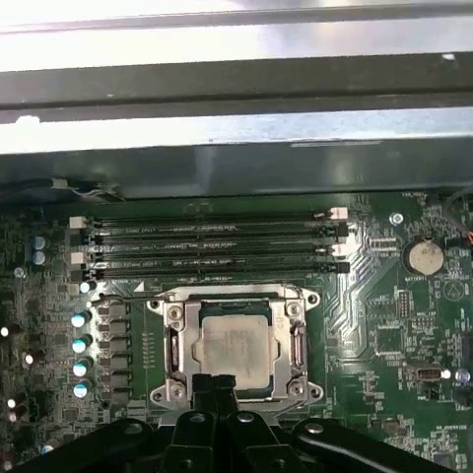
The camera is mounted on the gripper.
The coin battery seen at (423, 258) and the cpu cover seen at (174, 345) sit about fifteen centimetres from each other.
Looking through the camera, the cpu cover is about twenty-three centimetres away.
The width across the coin battery works out to two centimetres.
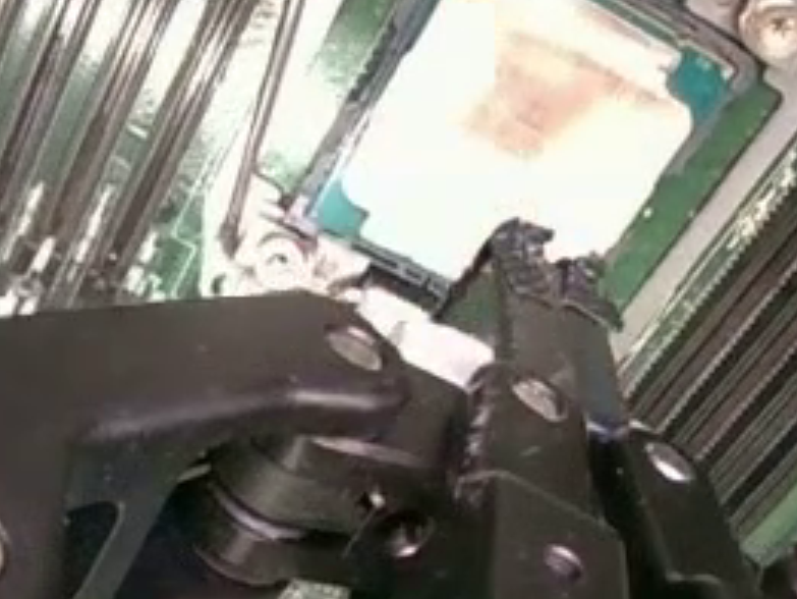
Looking through the camera, the cpu is about eighteen centimetres away.
The width across the cpu works out to four centimetres.
